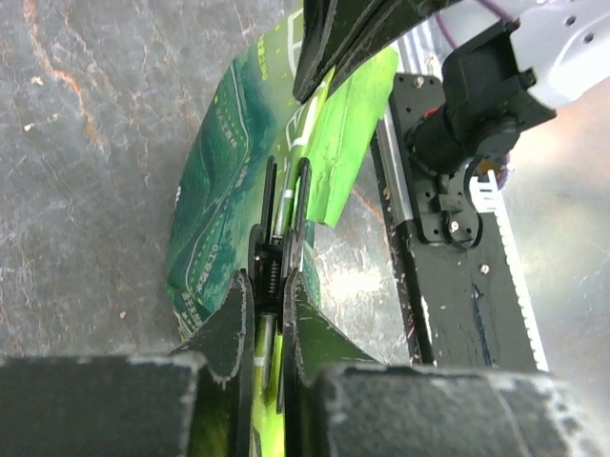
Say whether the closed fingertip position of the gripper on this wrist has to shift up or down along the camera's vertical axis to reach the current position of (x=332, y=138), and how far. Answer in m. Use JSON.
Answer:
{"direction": "up", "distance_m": 0.070}

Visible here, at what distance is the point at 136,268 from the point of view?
1.082ft

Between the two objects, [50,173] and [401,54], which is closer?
[50,173]

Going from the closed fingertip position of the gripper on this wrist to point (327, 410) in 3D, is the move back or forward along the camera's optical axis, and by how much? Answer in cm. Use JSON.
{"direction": "back", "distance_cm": 11.5}

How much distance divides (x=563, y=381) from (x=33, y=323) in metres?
0.488

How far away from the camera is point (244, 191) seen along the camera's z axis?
8.66 inches

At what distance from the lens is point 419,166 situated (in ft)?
1.455

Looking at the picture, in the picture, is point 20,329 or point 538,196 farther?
point 538,196

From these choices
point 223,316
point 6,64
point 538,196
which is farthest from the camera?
point 538,196

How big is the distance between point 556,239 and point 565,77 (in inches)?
9.44

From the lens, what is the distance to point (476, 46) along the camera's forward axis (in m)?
0.342

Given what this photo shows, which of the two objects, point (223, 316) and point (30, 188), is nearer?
point (223, 316)

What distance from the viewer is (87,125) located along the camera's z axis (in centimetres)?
35.2

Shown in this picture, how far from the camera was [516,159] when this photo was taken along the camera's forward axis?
0.504 metres

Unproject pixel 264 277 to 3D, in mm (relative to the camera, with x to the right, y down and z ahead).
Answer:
(-14, 17, 140)

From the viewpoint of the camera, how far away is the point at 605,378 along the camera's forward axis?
1.461ft

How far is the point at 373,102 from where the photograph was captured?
255mm

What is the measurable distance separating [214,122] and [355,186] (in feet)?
0.640

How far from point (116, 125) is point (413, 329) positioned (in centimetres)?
33.3

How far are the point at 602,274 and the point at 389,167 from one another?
0.280m

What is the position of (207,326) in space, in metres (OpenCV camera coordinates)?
(-0.023, 0.023, 0.094)

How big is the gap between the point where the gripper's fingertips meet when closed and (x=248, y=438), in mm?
93

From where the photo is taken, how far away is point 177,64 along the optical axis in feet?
1.311

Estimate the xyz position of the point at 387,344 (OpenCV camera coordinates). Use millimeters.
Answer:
(75, 106, 383)

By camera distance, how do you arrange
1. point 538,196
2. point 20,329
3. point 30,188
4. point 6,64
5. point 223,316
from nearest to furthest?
point 223,316 → point 20,329 → point 30,188 → point 6,64 → point 538,196

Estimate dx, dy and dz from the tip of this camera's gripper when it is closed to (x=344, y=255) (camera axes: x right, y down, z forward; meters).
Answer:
(0.049, 0.007, 0.247)

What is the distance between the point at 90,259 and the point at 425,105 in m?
0.382
